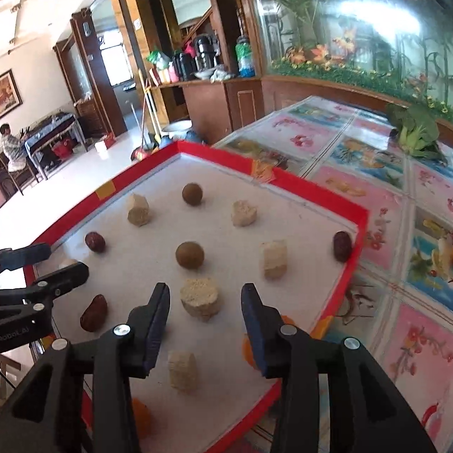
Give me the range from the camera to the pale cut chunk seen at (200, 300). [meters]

0.136 m

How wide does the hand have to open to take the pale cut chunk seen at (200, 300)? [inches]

0.9 in

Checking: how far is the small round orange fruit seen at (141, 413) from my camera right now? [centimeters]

8.7 cm

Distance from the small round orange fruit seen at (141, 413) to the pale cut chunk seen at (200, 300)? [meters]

0.083 m

